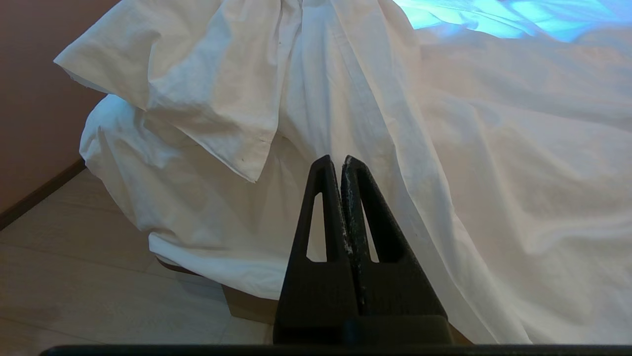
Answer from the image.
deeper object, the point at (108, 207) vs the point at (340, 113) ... the point at (108, 207)
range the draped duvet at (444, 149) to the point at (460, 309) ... 14.0 cm
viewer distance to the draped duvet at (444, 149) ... 27.8 cm
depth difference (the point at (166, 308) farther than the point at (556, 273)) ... 51.9 cm
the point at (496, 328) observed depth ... 26.6 cm
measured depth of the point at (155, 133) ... 46.1 cm
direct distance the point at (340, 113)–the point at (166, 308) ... 75.4 cm
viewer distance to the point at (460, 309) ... 27.5 cm
